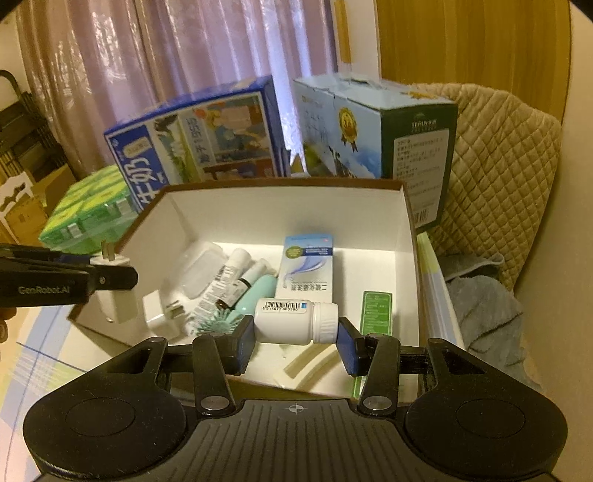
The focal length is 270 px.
- Quick check: how far is pixel [407, 52] from pixel [174, 204]? (in centimeters) No need to be exact. Digits only.
= 48
- Quick one: depth of pixel [85, 105]? (in centimeters) No need to be exact. Digits only.
= 108
- For this image, determine the depth of pixel [83, 183]. (in centimeters) No need to be exact. Digits only.
= 54
- Need depth of pixel [472, 364] from the camera. (in centimeters) No need to be exact. Digits only.
= 7
- please estimate depth for pixel [174, 204]
(in centimeters) No need to be exact. Digits only.
= 40
- Along the viewing direction, how far away is pixel [407, 52]? (in centimeters) No need to be exact. Digits only.
= 36
